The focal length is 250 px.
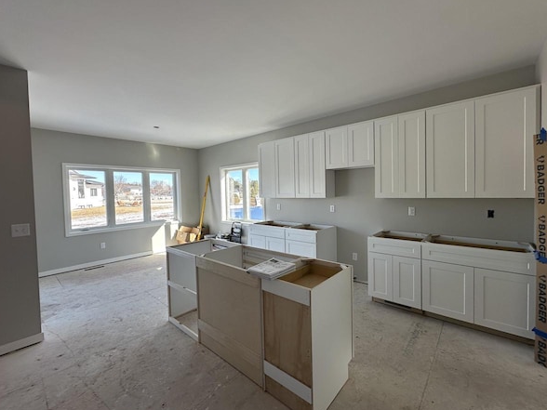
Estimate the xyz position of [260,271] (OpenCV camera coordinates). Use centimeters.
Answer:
(-9, 49, 185)

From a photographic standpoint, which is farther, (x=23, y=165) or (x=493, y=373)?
(x=23, y=165)

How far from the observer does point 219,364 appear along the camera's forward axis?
2.22m

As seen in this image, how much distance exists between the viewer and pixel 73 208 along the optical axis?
5.16m

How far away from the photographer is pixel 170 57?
91.0 inches

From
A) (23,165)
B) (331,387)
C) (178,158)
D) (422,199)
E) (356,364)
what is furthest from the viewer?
(178,158)

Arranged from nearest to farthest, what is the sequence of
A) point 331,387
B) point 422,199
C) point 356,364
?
point 331,387 → point 356,364 → point 422,199

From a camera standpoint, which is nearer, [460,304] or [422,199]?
[460,304]

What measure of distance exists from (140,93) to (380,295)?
397 centimetres

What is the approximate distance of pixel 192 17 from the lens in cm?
178

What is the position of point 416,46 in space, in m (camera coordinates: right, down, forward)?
(1.27, -1.42, 2.13)

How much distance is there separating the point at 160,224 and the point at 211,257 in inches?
173

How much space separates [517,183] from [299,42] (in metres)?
2.51

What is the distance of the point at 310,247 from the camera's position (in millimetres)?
3896

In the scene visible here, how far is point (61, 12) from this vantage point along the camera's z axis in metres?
1.73

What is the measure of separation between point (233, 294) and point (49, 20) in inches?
97.7

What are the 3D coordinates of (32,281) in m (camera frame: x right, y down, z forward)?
(-2.45, 0.77, 2.61)

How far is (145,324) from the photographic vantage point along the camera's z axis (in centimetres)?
294

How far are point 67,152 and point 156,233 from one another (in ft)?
8.10

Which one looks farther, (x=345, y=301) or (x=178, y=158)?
(x=178, y=158)

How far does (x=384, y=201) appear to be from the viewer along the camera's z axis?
358cm

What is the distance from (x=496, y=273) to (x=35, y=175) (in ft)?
22.9

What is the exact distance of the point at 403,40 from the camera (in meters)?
2.05
